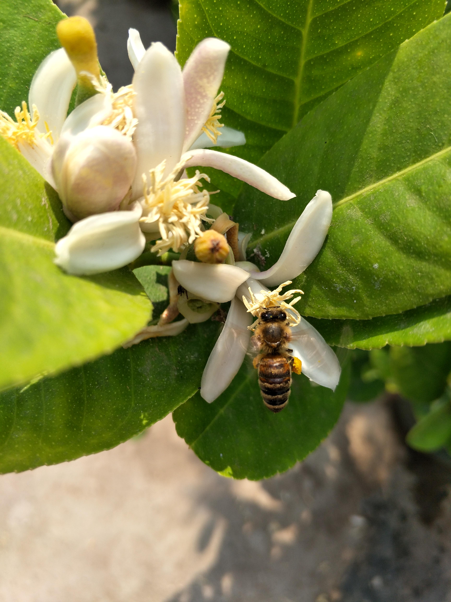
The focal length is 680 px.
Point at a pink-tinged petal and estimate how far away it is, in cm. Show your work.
Pixel: (158, 112)
Edges: (140, 196), (162, 44)
Apparent size = √((162 - 140)² + (196 - 44)²) = 154 px
Actual size ≈ 1.6 cm
Depth = focal length × actual size / apparent size = 680 × 1.6 / 154 = 7.1 cm
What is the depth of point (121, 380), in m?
0.089
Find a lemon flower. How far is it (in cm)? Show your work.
Pixel: (261, 298)
Edges: (210, 401), (324, 192)
Apparent size = √((324 - 210)² + (401 - 192)²) = 238 px
Actual size ≈ 3.0 cm
Depth = focal length × actual size / apparent size = 680 × 3.0 / 238 = 8.6 cm
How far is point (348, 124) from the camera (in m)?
0.081
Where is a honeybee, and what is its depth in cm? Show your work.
Pixel: (275, 357)
Edges: (272, 307), (277, 412)
Apparent size = √((277 - 272)² + (412 - 307)²) = 105 px
Actual size ≈ 1.4 cm
Depth = focal length × actual size / apparent size = 680 × 1.4 / 105 = 9.1 cm
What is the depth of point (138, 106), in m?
0.074
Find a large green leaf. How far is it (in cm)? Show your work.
Pixel: (258, 428)
Edges: (181, 436), (341, 409)
Apparent size = √((341 - 181)² + (436 - 409)²) = 162 px
Actual size ≈ 2.5 cm
Depth = focal length × actual size / apparent size = 680 × 2.5 / 162 = 10.5 cm
